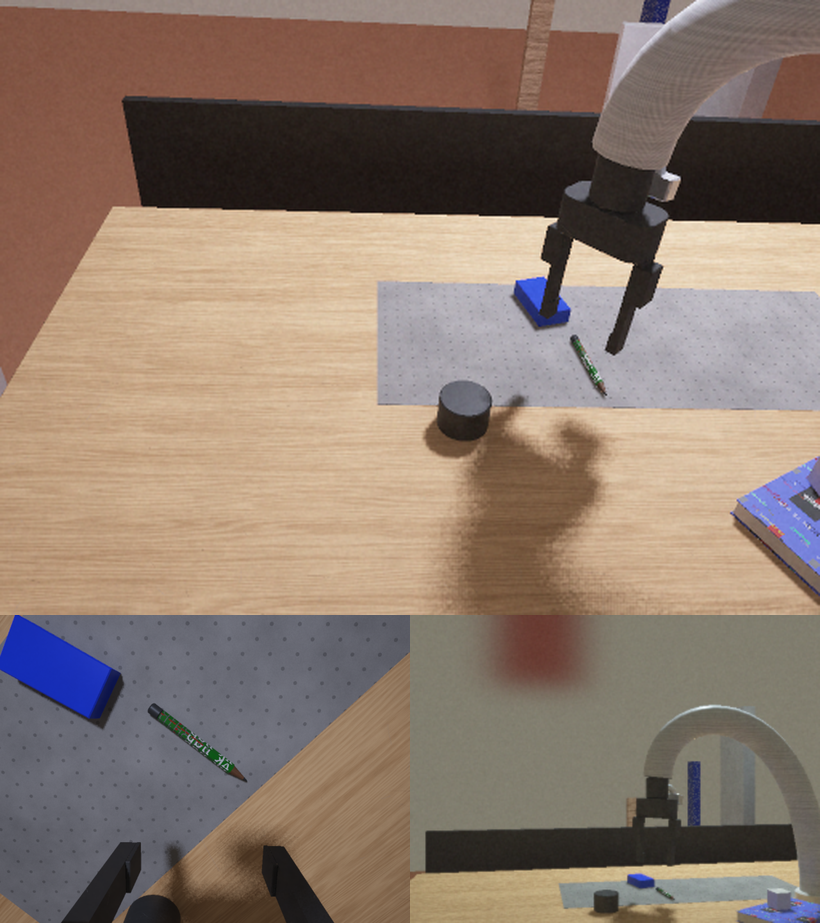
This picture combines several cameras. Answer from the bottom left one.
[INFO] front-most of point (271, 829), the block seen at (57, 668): The block seen at (57, 668).
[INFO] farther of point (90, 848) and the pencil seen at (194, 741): Point (90, 848).
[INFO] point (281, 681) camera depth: 20.1 cm.
